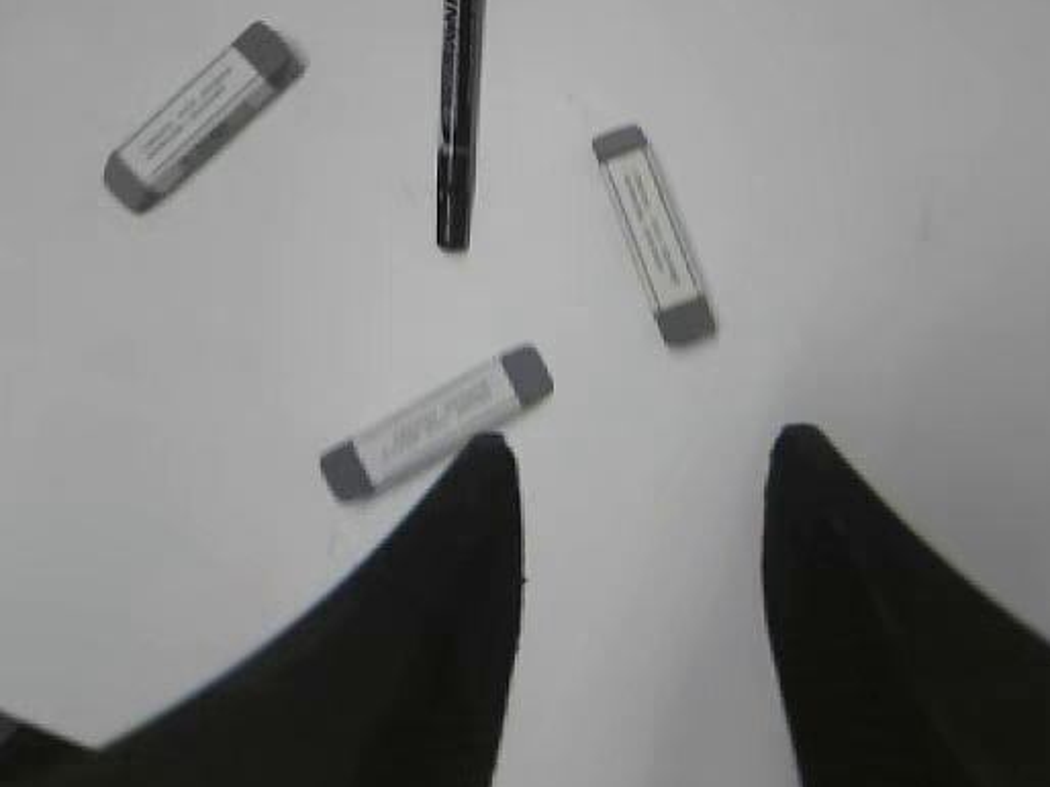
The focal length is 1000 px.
If a hook dragged the eraser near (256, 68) horizontally until it lined up with the picture's centre, would it move left or right?
(A) left (B) right
B
Would the centre of the photo get closer to the eraser if the eraser were nudged slightly rightward?
(A) no (B) yes
B
